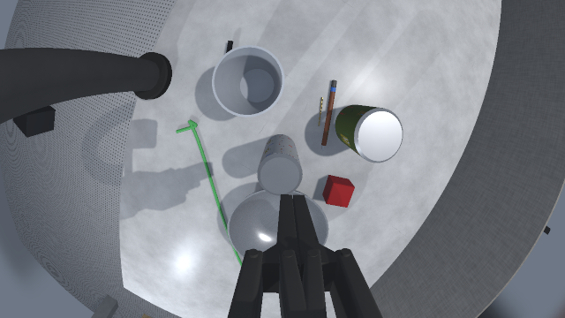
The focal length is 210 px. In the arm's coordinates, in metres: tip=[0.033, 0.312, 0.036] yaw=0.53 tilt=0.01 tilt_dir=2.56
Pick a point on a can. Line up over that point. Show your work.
Can: at (280, 166)
Going straight down, the gripper lands at: (288, 167)
Gap right in the image ≈ -0.009 m
Gap up in the image ≈ 0.001 m
Image right, in the arm's axes = (cos(yaw), sin(yaw)) = (cos(0.53), sin(0.53)) = (0.863, 0.506)
Image up, in the arm's axes = (-sin(yaw), cos(yaw)) = (-0.506, 0.863)
Move = gap right × image right + gap up × image up = -0.009 × (0.863, 0.506) + 0.001 × (-0.506, 0.863) = (-0.008, -0.004) m
New position = tip + move = (0.033, 0.312) + (-0.008, -0.004) = (0.025, 0.308) m
Distance to move = √((-0.008)² + (-0.004)²) = 0.009 m
Lined up before the move (within 0.02 m)? 0.009 < 0.02, so yes
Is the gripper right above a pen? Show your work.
Pen: at (328, 114)
Going straight down, the gripper lands at: (288, 167)
Gap right in the image ≈ 0.070 m
Gap up in the image ≈ 0.053 m
Image right, in the arm's axes = (cos(yaw), sin(yaw)) = (cos(0.53), sin(0.53)) = (0.863, 0.506)
Image up, in the arm's axes = (-sin(yaw), cos(yaw)) = (-0.506, 0.863)
Move = gap right × image right + gap up × image up = 0.070 × (0.863, 0.506) + 0.053 × (-0.506, 0.863) = (0.034, 0.081) m
New position = tip + move = (0.033, 0.312) + (0.034, 0.081) = (0.067, 0.393) m
Distance to move = √(0.034² + 0.081²) = 0.088 m
Lined up (within 0.02 m)? 0.088 ≥ 0.02, so no
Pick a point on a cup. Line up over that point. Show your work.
Cup: at (248, 80)
Going straight down, the gripper lands at: (288, 167)
Gap right in the image ≈ -0.066 m
Gap up in the image ≈ 0.106 m
Image right, in the arm's axes = (cos(yaw), sin(yaw)) = (cos(0.53), sin(0.53)) = (0.863, 0.506)
Image up, in the arm's axes = (-sin(yaw), cos(yaw)) = (-0.506, 0.863)
Move = gap right × image right + gap up × image up = -0.066 × (0.863, 0.506) + 0.106 × (-0.506, 0.863) = (-0.111, 0.058) m
New position = tip + move = (0.033, 0.312) + (-0.111, 0.058) = (-0.078, 0.370) m
Distance to move = √((-0.111)² + 0.058²) = 0.125 m
Lined up before the move (within 0.02 m)? 0.125 ≥ 0.02, so no
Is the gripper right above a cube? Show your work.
Cube: at (338, 191)
Going straight down, the gripper lands at: (288, 167)
Gap right in the image ≈ 0.091 m
Gap up in the image ≈ -0.072 m
Image right, in the arm's axes = (cos(yaw), sin(yaw)) = (cos(0.53), sin(0.53)) = (0.863, 0.506)
Image up, in the arm's axes = (-sin(yaw), cos(yaw)) = (-0.506, 0.863)
Move = gap right × image right + gap up × image up = 0.091 × (0.863, 0.506) + (-0.072) × (-0.506, 0.863) = (0.115, -0.016) m
New position = tip + move = (0.033, 0.312) + (0.115, -0.016) = (0.148, 0.296) m
Distance to move = √(0.115² + (-0.016)²) = 0.116 m
Lined up (within 0.02 m)? 0.116 ≥ 0.02, so no
